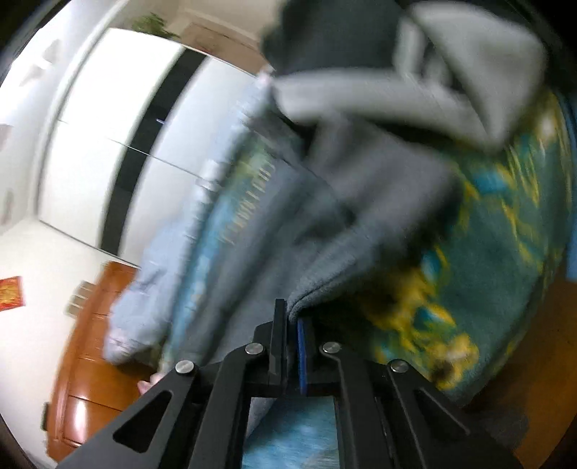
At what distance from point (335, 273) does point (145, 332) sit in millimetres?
1027

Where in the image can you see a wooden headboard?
[90,379]

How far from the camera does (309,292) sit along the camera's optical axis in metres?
0.105

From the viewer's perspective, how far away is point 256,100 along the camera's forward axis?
0.559 m

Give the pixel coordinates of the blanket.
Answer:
[487, 260]

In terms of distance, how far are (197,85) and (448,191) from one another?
2053 mm

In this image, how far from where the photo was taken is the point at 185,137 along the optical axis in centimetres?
157.2

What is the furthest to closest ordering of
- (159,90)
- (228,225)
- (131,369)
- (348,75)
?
1. (159,90)
2. (131,369)
3. (228,225)
4. (348,75)

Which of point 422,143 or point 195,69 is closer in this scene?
point 422,143

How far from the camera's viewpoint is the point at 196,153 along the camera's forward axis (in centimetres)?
167.1

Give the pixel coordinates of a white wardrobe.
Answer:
[108, 144]

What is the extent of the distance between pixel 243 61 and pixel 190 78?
55.9 centimetres

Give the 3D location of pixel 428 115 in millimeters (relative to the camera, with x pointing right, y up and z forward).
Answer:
(74, 70, 84)

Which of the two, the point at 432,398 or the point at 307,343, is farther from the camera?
the point at 307,343

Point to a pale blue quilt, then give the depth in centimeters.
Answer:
[159,260], 115.7 centimeters

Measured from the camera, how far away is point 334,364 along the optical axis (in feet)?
0.234

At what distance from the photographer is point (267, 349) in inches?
3.17

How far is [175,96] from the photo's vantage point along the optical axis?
136.0cm

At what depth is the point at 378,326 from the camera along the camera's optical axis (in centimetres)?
11.4

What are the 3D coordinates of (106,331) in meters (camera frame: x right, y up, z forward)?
(-1.137, -0.521, 0.959)

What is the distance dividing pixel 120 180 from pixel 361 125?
2.140 meters
